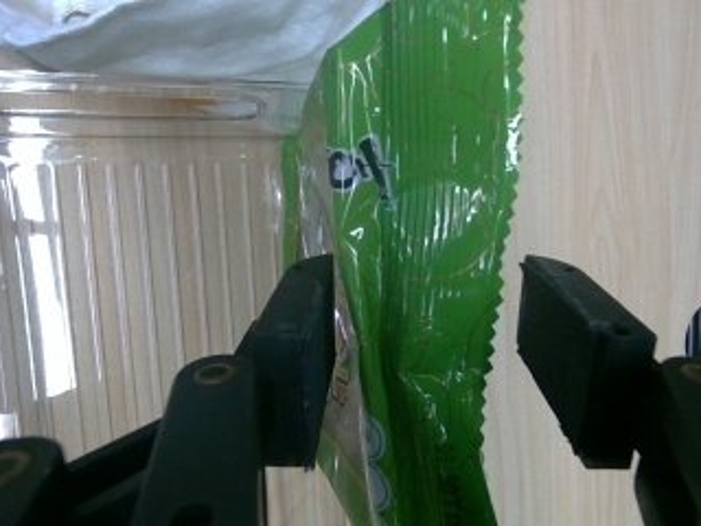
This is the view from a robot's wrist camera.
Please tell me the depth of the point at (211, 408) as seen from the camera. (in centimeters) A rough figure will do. 6
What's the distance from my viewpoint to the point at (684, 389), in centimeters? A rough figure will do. 6
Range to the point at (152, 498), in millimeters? 49
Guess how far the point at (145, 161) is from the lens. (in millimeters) 200
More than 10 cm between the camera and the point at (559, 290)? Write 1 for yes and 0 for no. 0
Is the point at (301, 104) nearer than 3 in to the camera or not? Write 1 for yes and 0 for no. 0
